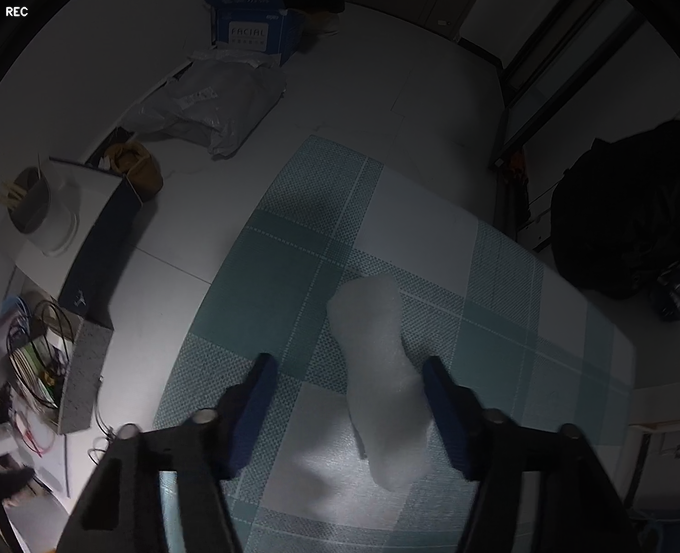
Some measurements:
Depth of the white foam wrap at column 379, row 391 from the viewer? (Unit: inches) 4
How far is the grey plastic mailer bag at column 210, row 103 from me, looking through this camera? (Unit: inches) 22
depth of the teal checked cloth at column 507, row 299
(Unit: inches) 7
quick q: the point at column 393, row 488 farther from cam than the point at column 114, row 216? no
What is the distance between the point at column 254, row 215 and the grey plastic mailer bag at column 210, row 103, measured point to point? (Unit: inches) 25
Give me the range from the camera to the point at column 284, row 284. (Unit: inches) 6
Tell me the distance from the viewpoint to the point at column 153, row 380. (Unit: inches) 18
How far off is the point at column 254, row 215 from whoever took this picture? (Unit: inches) 6
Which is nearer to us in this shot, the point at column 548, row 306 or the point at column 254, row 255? point at column 254, row 255
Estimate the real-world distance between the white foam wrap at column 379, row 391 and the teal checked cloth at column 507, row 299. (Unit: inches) 5
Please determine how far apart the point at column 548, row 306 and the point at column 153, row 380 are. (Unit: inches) 26
